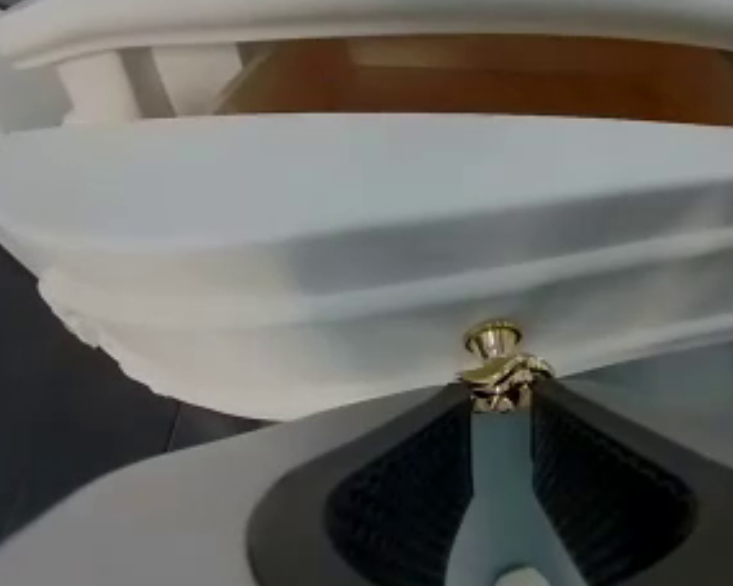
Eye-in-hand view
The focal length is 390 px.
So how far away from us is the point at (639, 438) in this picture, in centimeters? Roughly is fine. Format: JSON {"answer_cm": 6}
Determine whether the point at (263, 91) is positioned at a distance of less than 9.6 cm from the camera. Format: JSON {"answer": false}
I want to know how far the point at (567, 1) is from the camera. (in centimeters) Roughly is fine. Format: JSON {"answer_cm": 10}
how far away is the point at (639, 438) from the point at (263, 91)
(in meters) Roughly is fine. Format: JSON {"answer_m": 0.22}
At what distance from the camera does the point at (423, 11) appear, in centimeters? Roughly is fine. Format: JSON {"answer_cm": 12}
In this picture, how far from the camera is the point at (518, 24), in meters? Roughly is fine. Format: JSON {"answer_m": 0.12}
